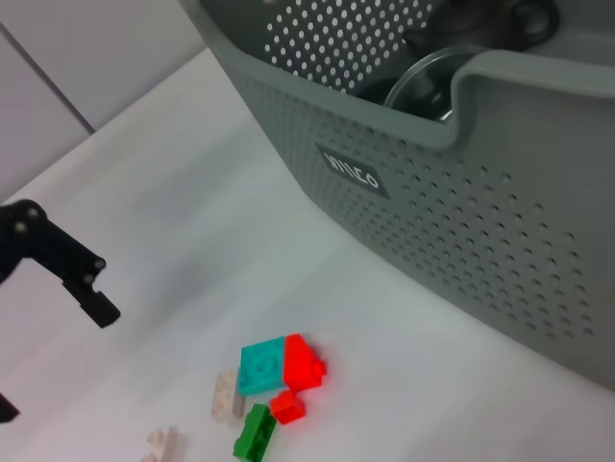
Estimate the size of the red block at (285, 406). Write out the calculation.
True size ~ 1.8 cm
Edges: (271, 414), (300, 400)
Apparent size = sqrt((300 - 271)**2 + (414 - 400)**2) = 32 px
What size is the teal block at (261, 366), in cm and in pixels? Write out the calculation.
True size ~ 3.1 cm
Edges: (261, 392), (262, 343)
Apparent size = sqrt((262 - 261)**2 + (392 - 343)**2) = 49 px
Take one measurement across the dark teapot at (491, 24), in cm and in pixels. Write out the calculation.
True size ~ 11.5 cm
Edges: (407, 30), (558, 20)
Apparent size = sqrt((558 - 407)**2 + (30 - 20)**2) = 151 px
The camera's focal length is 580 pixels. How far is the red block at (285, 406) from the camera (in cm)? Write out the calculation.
Depth = focal length * true size / apparent size = 580 * 1.8 / 32 = 32.6 cm
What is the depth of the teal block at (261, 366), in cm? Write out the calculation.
Depth = focal length * true size / apparent size = 580 * 3.1 / 49 = 36.7 cm
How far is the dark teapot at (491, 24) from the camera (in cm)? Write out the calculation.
Depth = focal length * true size / apparent size = 580 * 11.5 / 151 = 44.2 cm
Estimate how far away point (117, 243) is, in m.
0.544
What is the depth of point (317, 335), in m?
0.369
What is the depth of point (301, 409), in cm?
33.3
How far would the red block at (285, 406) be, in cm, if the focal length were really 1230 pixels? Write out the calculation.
Depth = focal length * true size / apparent size = 1230 * 1.8 / 32 = 69.2 cm
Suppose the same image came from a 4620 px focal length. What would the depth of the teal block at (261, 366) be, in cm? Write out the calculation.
Depth = focal length * true size / apparent size = 4620 * 3.1 / 49 = 292.3 cm
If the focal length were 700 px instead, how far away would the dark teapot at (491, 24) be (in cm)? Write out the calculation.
Depth = focal length * true size / apparent size = 700 * 11.5 / 151 = 53.3 cm
